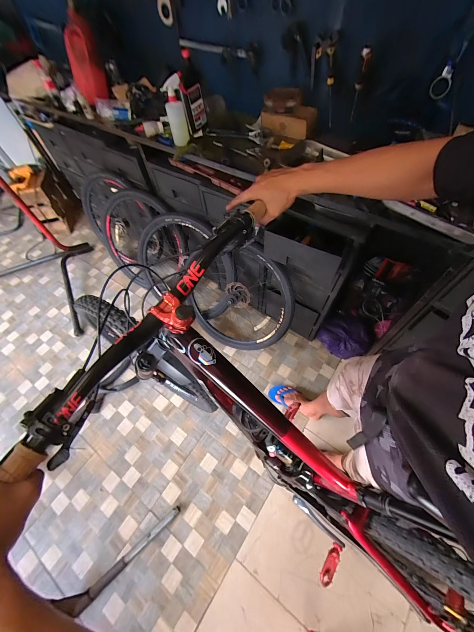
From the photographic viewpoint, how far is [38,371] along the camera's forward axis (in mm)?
1518

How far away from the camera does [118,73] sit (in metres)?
1.41

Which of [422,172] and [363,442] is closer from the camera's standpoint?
[422,172]

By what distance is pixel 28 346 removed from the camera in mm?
1609

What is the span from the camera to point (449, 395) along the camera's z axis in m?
0.26

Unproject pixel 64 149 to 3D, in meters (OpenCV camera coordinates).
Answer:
(-1.164, -1.126, 1.684)

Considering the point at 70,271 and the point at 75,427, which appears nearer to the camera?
the point at 75,427

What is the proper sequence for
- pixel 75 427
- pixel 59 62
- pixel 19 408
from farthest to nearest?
1. pixel 59 62
2. pixel 19 408
3. pixel 75 427

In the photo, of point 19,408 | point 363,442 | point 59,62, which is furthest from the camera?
point 59,62

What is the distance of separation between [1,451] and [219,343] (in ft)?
4.09

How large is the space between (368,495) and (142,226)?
188.0cm

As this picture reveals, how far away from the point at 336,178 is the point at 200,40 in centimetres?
113.2

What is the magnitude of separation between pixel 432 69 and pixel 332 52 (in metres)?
0.33

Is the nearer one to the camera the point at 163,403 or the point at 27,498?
the point at 27,498

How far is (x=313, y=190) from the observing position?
0.48m

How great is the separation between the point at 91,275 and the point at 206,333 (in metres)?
1.10

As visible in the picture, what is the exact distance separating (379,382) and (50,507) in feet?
4.99

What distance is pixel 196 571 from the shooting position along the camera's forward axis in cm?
101.1

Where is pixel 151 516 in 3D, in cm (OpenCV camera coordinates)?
(-38.2, 89.1, 111.1)

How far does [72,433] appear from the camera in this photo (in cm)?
32.8

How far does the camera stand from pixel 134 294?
1.75 meters

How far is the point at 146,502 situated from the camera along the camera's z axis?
1144 millimetres

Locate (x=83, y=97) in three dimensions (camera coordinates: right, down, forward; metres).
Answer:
(-0.763, -1.085, 1.240)
